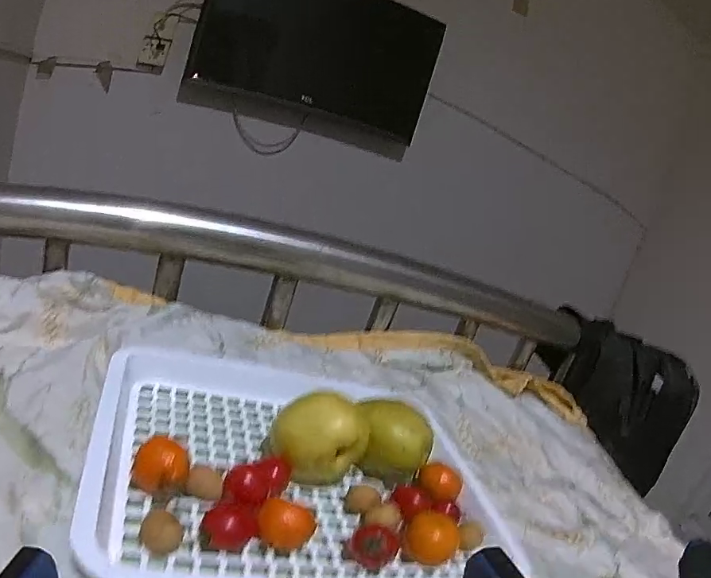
The white slotted tray located at [106, 466] nearer to the lens than the steel bed rail located at [139, 220]? (yes/no) yes
For the surface at [274, 472] and the surface at [290, 568], which is farther from the camera? surface at [274, 472]
The surface at [627, 255] or the wall television located at [313, 48], farther from camera? surface at [627, 255]
How far off is the surface at [254, 500] from whoever took this picture? Report lengths in cm. 27.6
I'm checking: the surface at [521, 199] further than 500 centimetres from the camera? (yes/no) no
Guess how far the surface at [613, 128] is from the lens. Report lengths in cm. 191.6
